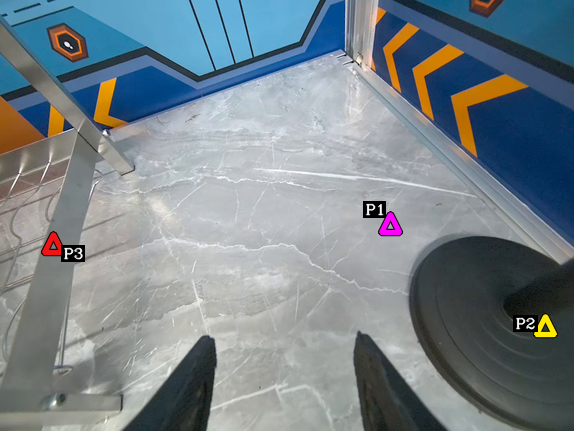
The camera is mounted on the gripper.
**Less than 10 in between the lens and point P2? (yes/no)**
yes

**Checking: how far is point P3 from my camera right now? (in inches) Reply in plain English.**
Its depth is about 8.0 in.

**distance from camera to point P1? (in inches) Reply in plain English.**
Roughly 9.1 in from the viewpoint.

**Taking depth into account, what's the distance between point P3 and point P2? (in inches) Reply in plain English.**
Estimated: 14.6 in.

